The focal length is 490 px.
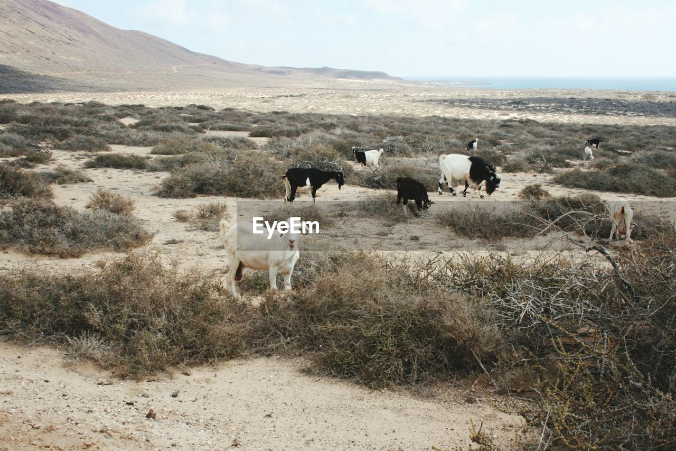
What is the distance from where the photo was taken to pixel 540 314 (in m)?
4.34

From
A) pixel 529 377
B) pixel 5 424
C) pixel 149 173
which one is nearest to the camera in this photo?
pixel 5 424

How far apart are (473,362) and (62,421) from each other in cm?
326

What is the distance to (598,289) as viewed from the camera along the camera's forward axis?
4312 millimetres

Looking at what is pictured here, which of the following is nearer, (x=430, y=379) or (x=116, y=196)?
(x=430, y=379)

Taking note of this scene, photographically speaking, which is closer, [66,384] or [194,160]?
[66,384]

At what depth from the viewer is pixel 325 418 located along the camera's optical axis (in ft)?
12.3

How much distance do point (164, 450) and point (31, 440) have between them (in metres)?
0.87

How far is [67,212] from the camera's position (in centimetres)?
791

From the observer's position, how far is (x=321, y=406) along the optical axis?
12.8ft

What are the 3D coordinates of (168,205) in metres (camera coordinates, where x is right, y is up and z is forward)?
(-3.64, 0.43, 10.54)

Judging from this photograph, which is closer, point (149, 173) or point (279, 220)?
point (279, 220)

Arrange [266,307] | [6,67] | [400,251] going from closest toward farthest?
[266,307] → [400,251] → [6,67]

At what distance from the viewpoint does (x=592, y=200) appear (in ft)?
34.1

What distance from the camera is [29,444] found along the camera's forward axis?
3.22 meters

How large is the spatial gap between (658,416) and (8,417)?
432 centimetres

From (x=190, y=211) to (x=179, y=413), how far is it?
6.52 metres

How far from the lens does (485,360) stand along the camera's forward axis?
4.30m

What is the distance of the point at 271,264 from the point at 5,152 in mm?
12946

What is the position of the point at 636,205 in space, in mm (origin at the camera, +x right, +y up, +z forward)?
(6957, 468, 11461)

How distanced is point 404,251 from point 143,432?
5.44 metres

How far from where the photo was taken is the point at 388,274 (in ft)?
17.5

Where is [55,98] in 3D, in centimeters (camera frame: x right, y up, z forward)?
(-2471, 1110, 4300)
